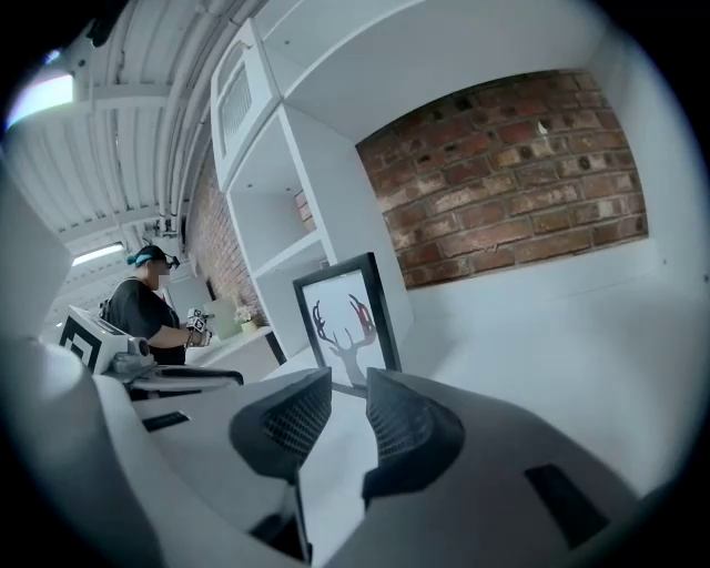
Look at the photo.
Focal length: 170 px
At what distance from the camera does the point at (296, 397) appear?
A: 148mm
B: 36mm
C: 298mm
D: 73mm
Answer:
D
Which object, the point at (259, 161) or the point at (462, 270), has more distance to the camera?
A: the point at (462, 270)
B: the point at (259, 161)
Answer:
A
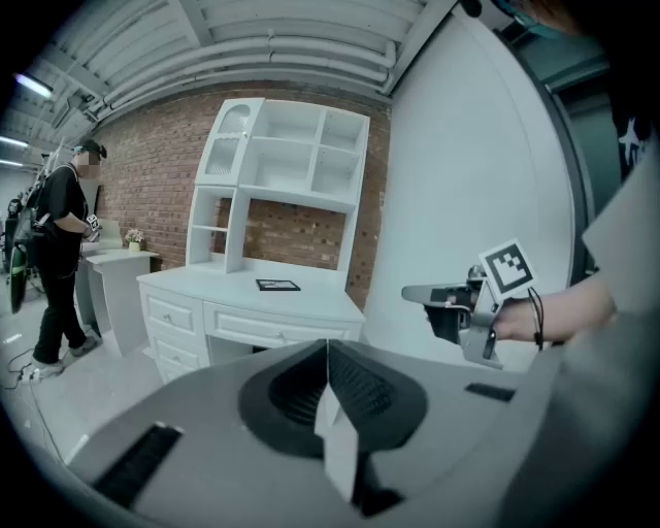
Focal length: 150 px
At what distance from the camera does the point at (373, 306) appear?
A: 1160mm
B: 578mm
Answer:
A
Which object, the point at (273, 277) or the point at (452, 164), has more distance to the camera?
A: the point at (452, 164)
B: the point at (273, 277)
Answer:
B
